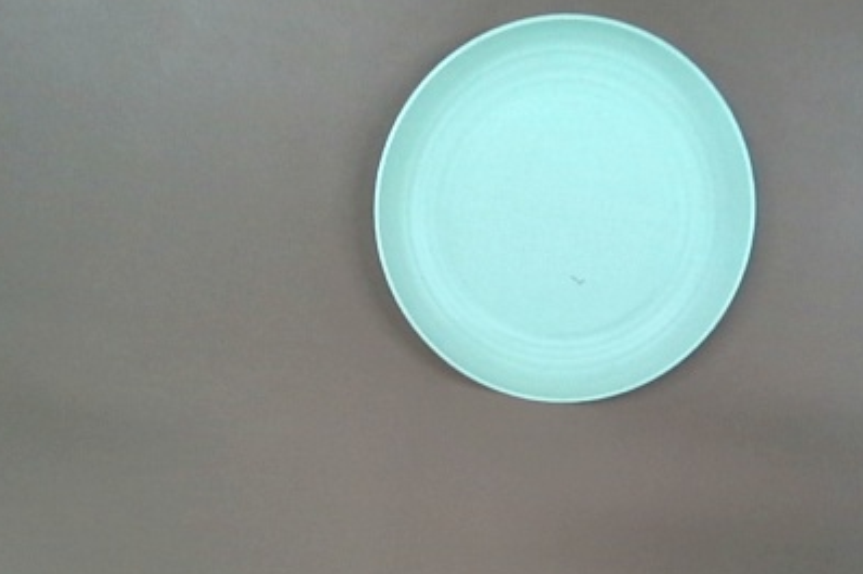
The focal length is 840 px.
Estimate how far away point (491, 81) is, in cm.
49.2
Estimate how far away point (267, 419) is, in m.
0.55
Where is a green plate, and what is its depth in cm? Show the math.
Position in the image: (564, 187)
Opposite edges: (429, 344), (702, 71)
Size in the image = √((702 − 429)² + (344 − 71)²) = 386 px
True size ≈ 22.8 cm
Depth = focal length × true size ÷ size in the image = 840 × 22.8 ÷ 386 = 49.6 cm
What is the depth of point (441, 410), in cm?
55.2
